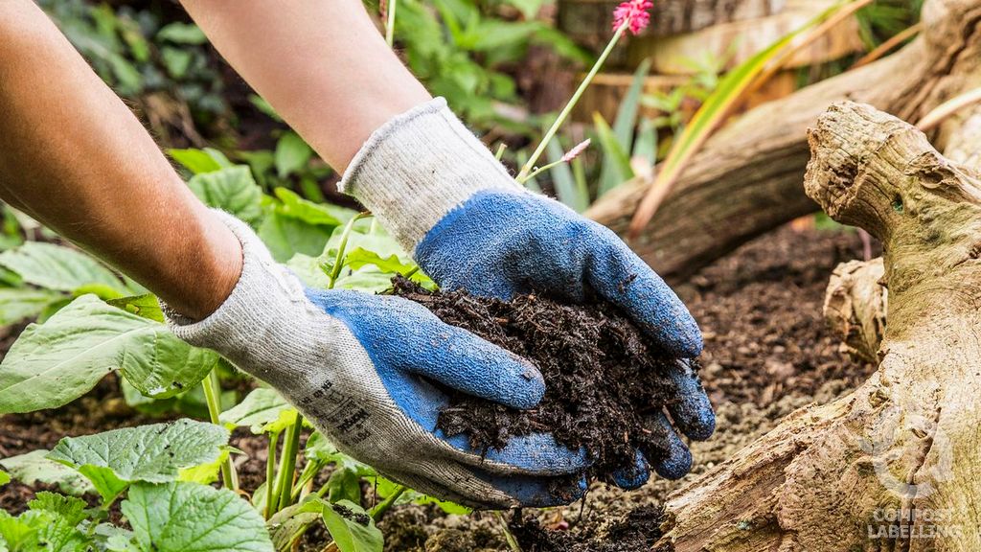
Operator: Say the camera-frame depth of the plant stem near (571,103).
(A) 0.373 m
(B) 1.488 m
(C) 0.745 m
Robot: C
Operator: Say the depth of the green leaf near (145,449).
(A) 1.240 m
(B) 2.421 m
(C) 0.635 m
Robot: C
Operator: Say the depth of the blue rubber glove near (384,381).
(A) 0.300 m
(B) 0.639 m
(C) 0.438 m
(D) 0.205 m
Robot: B
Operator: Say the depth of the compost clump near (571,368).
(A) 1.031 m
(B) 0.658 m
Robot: B
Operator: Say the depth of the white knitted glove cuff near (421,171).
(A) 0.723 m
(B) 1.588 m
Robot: A
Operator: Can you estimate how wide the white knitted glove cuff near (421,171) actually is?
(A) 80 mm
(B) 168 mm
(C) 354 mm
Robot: A
